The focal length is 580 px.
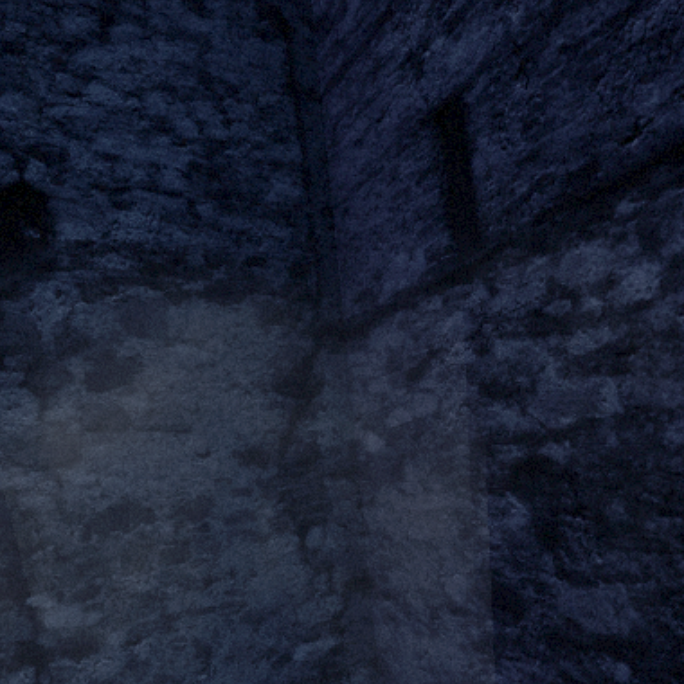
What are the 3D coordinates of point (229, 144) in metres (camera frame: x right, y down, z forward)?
(-0.68, -1.14, 3.64)

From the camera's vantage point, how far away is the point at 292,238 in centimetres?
370

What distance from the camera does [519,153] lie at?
253 centimetres

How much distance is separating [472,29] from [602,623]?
101 inches

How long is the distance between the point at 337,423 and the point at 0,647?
2081 mm

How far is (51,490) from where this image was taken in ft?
8.68

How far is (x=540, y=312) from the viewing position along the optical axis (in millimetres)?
2372

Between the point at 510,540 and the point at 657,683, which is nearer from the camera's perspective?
the point at 657,683

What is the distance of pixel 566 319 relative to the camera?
2.27 meters

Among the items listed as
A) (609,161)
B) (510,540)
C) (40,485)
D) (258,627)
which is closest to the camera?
(609,161)

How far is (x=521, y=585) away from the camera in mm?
2346

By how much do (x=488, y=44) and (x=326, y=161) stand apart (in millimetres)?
1444

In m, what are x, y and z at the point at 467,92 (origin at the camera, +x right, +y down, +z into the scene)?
(0.56, -1.10, 2.83)

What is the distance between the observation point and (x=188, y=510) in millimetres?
2940

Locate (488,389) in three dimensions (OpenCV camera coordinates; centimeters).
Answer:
(65, 23, 259)

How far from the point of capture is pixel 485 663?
8.16ft

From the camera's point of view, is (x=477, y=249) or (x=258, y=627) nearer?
(x=477, y=249)

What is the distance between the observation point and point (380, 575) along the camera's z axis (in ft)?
10.6

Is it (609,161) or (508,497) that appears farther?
(508,497)

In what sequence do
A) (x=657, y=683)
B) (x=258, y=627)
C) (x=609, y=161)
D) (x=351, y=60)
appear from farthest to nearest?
(x=351, y=60) → (x=258, y=627) → (x=609, y=161) → (x=657, y=683)

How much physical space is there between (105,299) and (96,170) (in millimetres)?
709

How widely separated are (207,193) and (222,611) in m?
2.36

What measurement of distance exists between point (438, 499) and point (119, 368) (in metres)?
1.77
